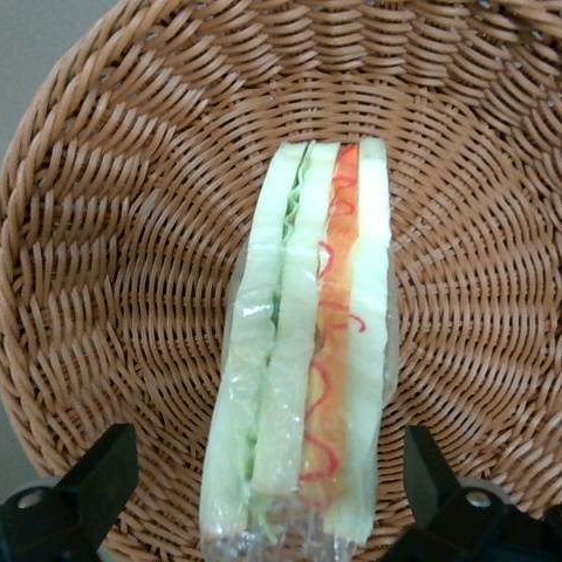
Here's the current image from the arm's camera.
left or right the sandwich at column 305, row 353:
right
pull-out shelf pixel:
no pull-out shelf in view
